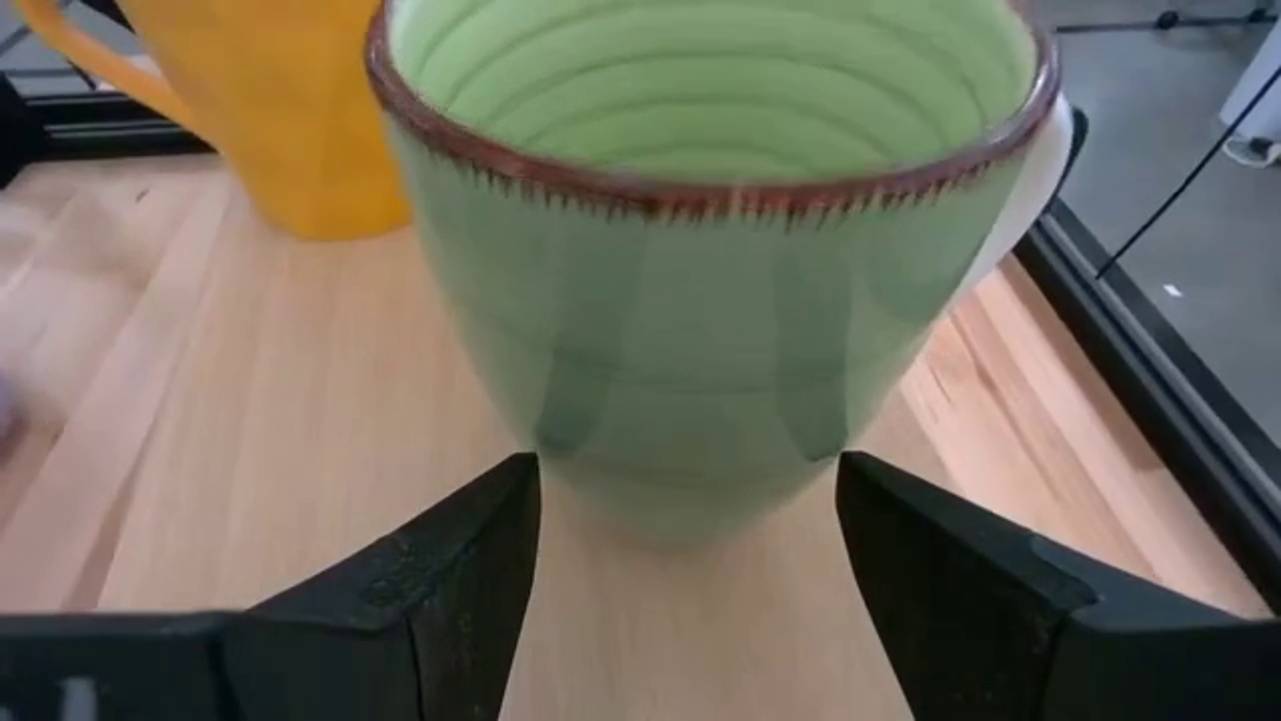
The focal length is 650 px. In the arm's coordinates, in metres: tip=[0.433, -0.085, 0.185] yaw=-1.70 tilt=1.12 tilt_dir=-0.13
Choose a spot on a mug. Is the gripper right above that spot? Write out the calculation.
Mug: pixel (713, 239)
Where the gripper would land: (694, 500)
Gap right in the picture ≈ -0.003 m
Gap up in the picture ≈ -0.009 m (as if seen from straight overhead; perspective puts the point's pixel above the landing spot)
Picture right, in the arm's axes = (cos(yaw), sin(yaw)) = (cos(-1.70), sin(-1.70)) = (-0.129, -0.992)
Picture up, in the arm's axes = (-sin(yaw), cos(yaw)) = (0.992, -0.129)
Move = gap right × picture right + gap up × picture up = -0.003 × (-0.129, -0.992) + (-0.009) × (0.992, -0.129) = (-0.009, 0.004) m
New position = tip + move = (0.433, -0.085) + (-0.009, 0.004) = (0.424, -0.081) m
Length of the move = √((-0.009)² + 0.004²) = 0.010 m
Lined up (within 0.02 m)? 0.010 < 0.02, so yes
